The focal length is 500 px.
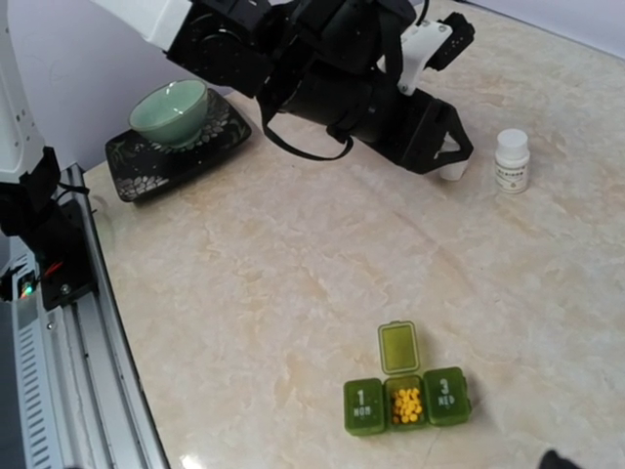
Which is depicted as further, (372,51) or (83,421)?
(83,421)

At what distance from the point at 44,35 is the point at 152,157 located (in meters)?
0.248

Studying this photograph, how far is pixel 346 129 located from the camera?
409 millimetres

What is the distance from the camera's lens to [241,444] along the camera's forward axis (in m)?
0.372

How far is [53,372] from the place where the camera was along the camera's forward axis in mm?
468

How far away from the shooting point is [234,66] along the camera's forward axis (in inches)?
13.64

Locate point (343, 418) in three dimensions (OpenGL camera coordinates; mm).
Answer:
(27, -140, -366)

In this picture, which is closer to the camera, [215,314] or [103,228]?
[215,314]

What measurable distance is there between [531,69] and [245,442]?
577 mm

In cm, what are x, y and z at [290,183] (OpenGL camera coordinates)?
(-2.0, 6.0, -58.1)

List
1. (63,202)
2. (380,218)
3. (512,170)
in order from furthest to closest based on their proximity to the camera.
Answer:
(63,202) → (380,218) → (512,170)

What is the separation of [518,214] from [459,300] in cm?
11.5

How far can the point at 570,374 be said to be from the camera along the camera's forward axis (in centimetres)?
33.8

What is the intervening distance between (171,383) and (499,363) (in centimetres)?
27.9

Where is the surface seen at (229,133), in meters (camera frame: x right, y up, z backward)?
(-0.108, 0.139, -0.672)

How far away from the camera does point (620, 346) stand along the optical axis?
1.116 ft

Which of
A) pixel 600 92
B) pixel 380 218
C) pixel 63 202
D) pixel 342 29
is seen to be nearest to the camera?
pixel 342 29

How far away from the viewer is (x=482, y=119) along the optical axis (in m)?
0.572

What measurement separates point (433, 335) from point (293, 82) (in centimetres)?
22.8

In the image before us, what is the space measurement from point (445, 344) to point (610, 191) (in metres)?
0.237

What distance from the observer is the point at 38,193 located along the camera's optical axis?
0.509 metres

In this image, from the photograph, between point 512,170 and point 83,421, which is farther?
point 512,170

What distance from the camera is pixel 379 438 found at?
348 mm
